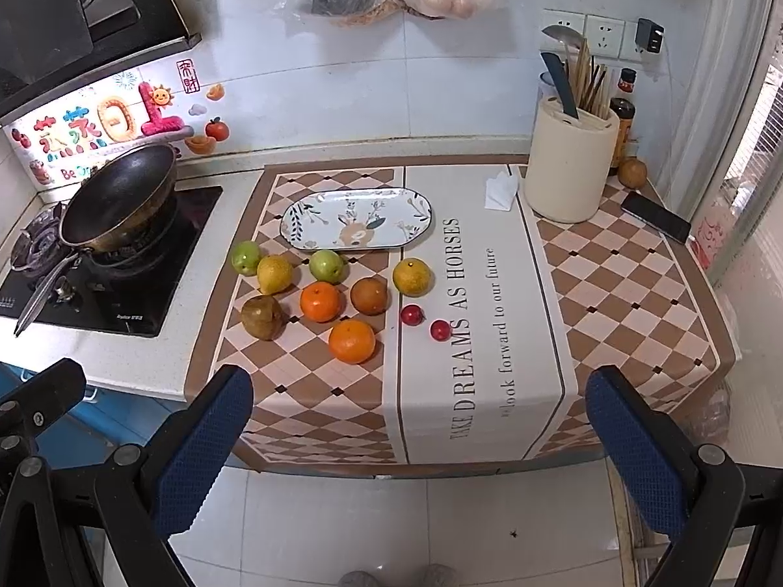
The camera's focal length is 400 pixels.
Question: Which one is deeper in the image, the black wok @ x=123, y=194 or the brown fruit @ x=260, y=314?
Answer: The black wok

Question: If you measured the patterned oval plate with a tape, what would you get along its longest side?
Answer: About 27.8 cm

